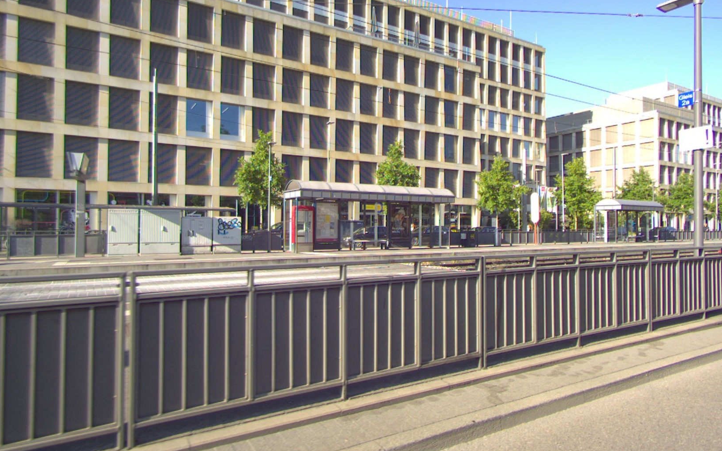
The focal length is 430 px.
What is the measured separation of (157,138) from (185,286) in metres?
26.4

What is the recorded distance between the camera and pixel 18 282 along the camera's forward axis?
1017 cm

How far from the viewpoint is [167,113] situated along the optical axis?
33.0m

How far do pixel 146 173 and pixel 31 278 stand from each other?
2364 centimetres

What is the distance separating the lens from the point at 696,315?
6.21 meters

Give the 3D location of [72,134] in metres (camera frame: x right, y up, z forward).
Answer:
(-20.44, 6.17, 29.57)

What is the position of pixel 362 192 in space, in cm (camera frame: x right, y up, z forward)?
(6, 139, 1901)

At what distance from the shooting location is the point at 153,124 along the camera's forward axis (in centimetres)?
2777

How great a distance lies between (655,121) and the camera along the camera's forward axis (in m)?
73.3

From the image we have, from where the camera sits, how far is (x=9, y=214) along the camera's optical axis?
27565 mm

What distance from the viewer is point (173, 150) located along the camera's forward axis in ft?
109

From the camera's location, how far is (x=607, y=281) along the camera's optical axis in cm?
514

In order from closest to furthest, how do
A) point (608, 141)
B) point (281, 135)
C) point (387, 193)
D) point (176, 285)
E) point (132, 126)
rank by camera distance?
point (176, 285)
point (387, 193)
point (132, 126)
point (281, 135)
point (608, 141)

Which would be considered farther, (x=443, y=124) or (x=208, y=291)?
(x=443, y=124)

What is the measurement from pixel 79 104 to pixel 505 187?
3613cm

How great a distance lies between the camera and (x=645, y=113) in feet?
240

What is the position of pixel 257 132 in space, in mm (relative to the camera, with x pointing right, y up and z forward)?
(-7284, 6290, 30134)

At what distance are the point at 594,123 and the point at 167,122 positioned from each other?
7520 cm

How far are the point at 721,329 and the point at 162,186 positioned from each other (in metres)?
33.5

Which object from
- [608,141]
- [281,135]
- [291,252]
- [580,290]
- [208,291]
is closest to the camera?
[580,290]

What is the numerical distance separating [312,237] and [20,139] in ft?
75.9
